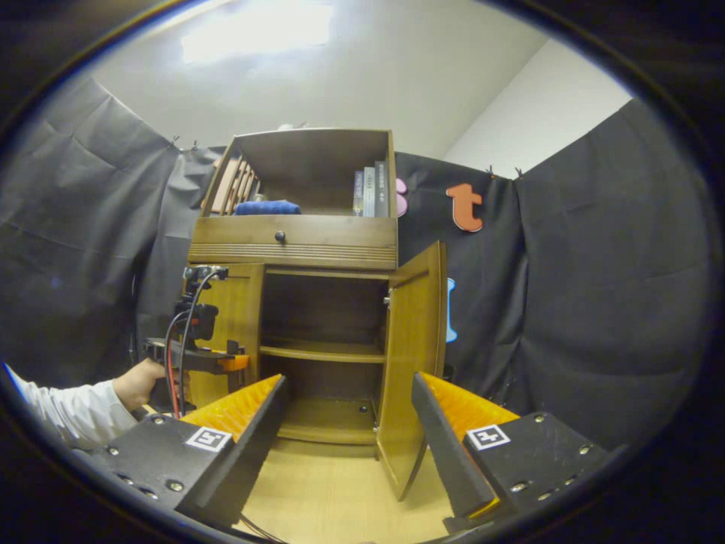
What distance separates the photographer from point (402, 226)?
1032 mm

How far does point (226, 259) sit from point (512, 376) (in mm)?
1234

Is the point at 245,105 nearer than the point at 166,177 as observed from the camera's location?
No

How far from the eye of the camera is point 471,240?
1.035 m

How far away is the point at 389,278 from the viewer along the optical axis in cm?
56.4

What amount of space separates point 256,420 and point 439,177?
127.8cm

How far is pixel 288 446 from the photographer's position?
48.9cm

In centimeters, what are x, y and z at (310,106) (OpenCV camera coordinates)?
(-43.5, -165.6, 162.8)

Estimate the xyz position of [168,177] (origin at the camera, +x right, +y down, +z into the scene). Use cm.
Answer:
(-92.3, -53.2, 80.2)

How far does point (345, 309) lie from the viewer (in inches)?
35.75

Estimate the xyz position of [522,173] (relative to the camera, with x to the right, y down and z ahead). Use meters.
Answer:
(0.951, -0.663, 1.094)

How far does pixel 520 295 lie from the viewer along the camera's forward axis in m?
0.935

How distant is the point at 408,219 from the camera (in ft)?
3.416

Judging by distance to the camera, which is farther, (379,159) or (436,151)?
(436,151)

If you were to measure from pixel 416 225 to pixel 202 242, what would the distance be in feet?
2.764

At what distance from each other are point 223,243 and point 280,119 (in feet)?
6.258

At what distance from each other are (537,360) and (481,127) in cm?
208.0

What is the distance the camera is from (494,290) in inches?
37.79

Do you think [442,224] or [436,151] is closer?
[442,224]

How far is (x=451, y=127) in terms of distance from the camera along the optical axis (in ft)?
6.070

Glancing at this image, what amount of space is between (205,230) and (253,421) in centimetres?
63.2

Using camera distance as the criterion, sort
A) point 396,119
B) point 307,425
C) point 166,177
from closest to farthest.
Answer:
point 307,425
point 166,177
point 396,119

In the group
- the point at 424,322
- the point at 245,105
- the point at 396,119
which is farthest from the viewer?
the point at 396,119
